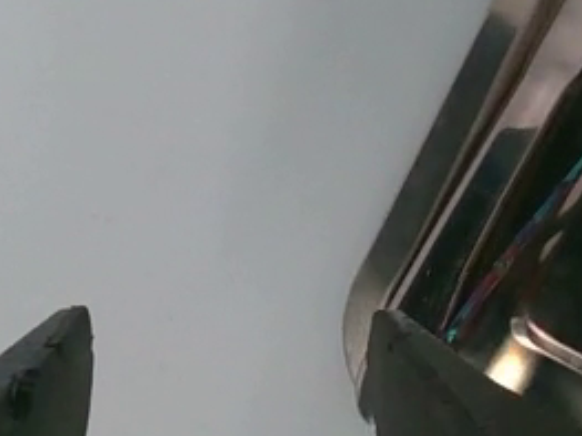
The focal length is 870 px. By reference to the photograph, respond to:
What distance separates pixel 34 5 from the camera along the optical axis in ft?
1.046

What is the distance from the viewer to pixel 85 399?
145 mm

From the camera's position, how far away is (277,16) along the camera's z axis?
0.282m

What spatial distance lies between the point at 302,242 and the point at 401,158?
41 mm

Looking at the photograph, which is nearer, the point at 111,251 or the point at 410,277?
the point at 410,277

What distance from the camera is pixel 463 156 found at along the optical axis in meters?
0.252

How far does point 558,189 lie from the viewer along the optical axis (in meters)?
0.246

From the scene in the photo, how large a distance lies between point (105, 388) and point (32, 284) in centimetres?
4.9

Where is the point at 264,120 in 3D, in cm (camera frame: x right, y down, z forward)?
(-0.9, -3.2, 28.3)

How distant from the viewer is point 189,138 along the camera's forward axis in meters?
0.293

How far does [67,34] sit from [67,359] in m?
0.208

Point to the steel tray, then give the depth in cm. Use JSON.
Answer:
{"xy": [525, 58], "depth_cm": 24.8}

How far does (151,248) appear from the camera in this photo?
297 mm

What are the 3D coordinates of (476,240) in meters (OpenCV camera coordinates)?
(0.053, 0.006, 0.251)

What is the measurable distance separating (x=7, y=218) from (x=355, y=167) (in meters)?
0.137

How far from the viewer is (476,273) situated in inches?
9.89

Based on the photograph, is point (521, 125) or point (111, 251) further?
point (111, 251)
